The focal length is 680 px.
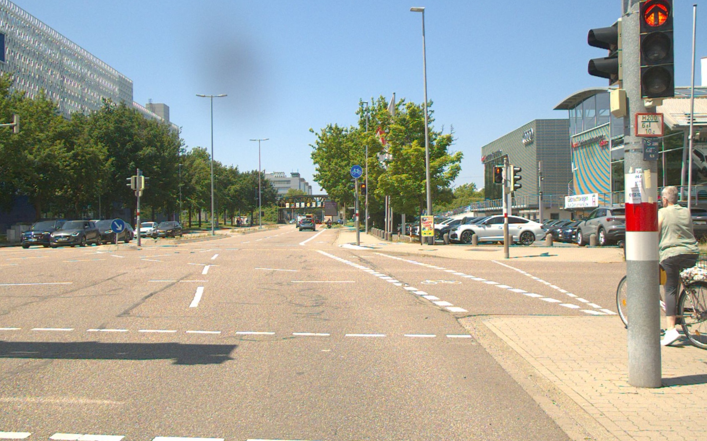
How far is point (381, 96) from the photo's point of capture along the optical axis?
65455 millimetres

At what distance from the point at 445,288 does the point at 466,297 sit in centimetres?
131

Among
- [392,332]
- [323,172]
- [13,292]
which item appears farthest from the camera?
[323,172]

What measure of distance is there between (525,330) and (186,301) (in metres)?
5.67

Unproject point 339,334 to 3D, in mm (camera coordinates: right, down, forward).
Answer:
(-172, 1367, 8567)

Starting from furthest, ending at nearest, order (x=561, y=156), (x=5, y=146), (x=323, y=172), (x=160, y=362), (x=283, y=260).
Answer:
(x=561, y=156)
(x=323, y=172)
(x=5, y=146)
(x=283, y=260)
(x=160, y=362)

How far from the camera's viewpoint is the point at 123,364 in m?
6.68

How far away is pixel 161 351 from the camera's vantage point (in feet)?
23.8

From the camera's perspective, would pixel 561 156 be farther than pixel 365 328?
Yes

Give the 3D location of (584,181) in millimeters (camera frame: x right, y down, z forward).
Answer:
(20640, -3350, 60456)

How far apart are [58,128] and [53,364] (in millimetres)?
62017

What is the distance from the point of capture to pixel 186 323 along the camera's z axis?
30.6ft

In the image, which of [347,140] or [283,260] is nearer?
[283,260]

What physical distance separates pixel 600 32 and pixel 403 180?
26.0m

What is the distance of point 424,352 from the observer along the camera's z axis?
7354 millimetres

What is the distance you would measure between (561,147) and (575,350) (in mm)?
71755

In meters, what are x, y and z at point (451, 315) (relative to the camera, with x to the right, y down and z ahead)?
(1.46, 1.33, 10.06)

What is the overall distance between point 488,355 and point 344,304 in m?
4.24

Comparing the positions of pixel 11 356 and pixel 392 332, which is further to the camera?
pixel 392 332

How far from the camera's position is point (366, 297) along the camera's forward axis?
1209 cm

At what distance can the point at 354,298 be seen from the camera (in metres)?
11.8

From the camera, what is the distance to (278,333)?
8.44m

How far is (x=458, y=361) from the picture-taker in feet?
23.1
